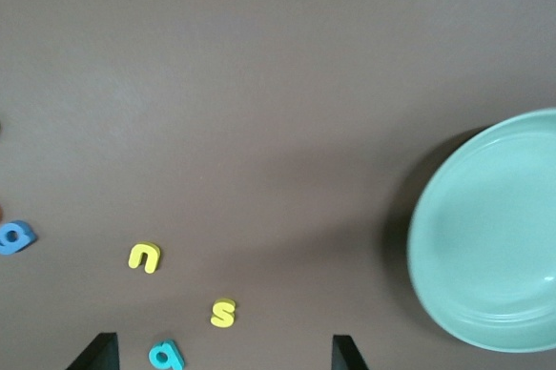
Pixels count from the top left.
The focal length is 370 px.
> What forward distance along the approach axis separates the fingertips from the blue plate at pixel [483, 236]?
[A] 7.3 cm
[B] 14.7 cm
B
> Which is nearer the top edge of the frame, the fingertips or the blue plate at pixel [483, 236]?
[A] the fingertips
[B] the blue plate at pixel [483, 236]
B
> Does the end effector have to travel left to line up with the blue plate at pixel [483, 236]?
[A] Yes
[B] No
B
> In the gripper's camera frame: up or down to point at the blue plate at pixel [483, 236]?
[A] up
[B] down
A
